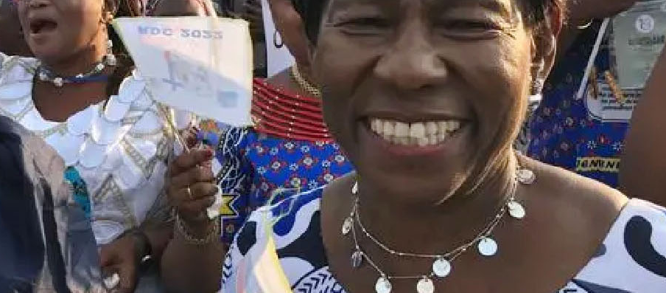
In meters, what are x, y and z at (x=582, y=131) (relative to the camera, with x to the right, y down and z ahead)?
(0.65, -0.04, 2.72)

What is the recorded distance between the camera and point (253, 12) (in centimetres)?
585

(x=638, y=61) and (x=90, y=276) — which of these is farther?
(x=638, y=61)

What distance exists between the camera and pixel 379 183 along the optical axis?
4.79 ft

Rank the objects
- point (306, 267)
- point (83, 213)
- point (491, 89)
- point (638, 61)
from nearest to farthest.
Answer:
point (491, 89)
point (306, 267)
point (83, 213)
point (638, 61)

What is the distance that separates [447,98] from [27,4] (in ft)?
8.51

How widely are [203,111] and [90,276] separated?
0.44m

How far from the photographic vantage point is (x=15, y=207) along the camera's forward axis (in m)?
1.88

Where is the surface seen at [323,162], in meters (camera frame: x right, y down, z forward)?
(-0.03, 0.04, 2.75)

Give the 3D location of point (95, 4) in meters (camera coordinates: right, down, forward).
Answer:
(-0.89, -0.53, 3.61)

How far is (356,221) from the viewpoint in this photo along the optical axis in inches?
66.3

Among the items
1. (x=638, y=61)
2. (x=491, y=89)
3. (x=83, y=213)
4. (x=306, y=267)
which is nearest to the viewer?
(x=491, y=89)

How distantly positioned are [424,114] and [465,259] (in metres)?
0.29

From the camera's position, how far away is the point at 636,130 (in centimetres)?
226

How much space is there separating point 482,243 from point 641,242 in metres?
0.22

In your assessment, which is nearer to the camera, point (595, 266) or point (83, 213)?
point (595, 266)

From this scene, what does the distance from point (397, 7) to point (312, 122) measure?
1418mm

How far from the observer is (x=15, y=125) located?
2.01 metres

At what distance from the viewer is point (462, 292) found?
1.54 m

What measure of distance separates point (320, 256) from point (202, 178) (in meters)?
0.96

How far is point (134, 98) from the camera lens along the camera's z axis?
3.15 meters

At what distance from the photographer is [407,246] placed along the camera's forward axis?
1598mm

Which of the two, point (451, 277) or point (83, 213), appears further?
point (83, 213)
